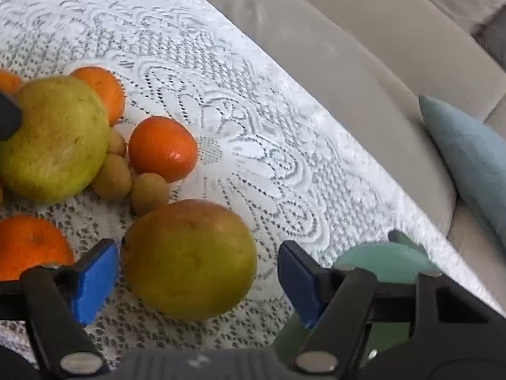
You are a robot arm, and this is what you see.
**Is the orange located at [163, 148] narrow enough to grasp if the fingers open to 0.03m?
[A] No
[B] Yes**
A

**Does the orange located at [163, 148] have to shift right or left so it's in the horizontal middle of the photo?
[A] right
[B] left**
A

